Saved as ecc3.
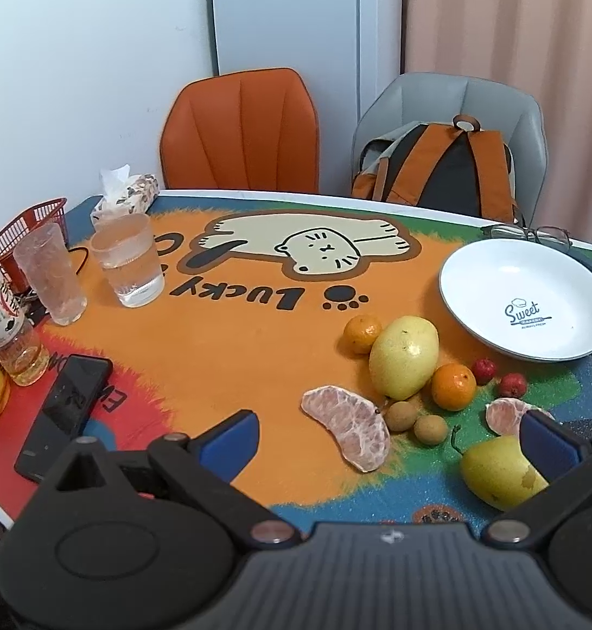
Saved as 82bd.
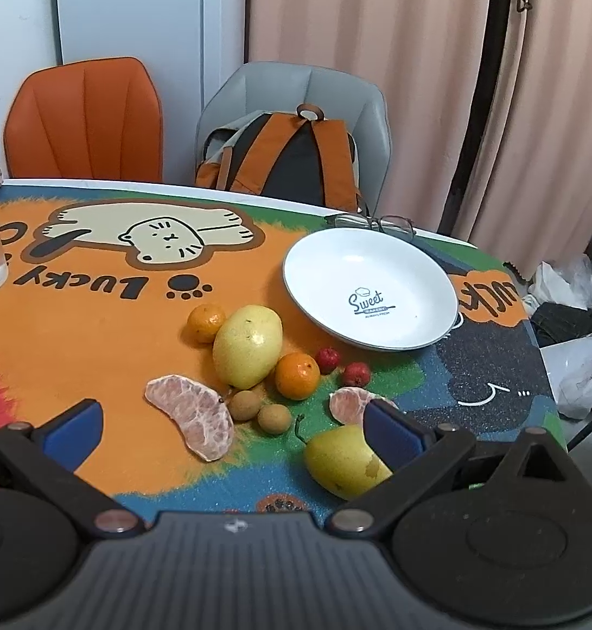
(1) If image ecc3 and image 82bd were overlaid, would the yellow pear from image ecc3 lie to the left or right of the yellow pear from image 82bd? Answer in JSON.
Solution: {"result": "right"}
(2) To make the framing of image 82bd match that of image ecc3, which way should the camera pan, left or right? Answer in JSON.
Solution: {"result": "left"}
